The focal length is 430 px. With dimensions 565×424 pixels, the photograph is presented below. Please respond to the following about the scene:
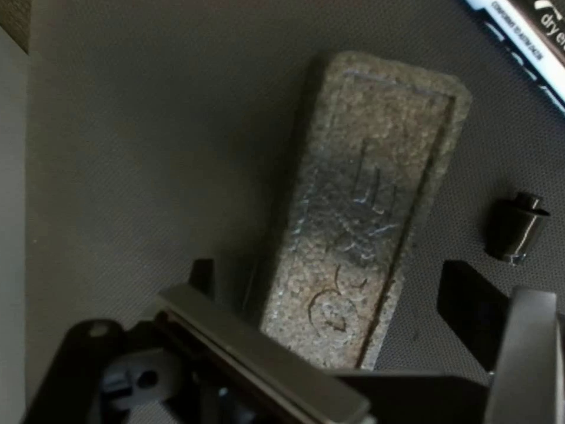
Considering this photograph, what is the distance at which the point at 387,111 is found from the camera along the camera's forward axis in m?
0.150

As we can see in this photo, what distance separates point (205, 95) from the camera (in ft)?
0.532

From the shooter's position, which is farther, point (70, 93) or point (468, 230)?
point (468, 230)

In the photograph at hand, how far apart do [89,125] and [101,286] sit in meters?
0.070

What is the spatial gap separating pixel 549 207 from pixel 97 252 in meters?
0.197

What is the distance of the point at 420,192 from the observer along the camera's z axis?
160 mm

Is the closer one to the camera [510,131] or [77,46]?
[77,46]

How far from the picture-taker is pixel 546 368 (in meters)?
0.092

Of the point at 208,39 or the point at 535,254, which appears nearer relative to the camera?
the point at 208,39

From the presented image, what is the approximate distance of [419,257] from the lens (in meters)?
0.200

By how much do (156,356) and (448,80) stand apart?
12.7 centimetres

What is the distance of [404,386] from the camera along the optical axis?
9.3 centimetres

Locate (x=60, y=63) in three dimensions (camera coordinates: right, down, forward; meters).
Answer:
(-0.081, -0.055, 0.153)

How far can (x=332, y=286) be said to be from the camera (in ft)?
0.552

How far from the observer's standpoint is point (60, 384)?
0.082 metres

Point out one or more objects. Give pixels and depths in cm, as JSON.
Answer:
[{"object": "dark eraser", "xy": [357, 218], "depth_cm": 16.0}, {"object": "dark chair seat", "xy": [116, 194], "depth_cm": 17.1}]

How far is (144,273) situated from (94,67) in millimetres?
86

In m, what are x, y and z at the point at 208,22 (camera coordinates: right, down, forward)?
(-0.027, -0.068, 0.153)
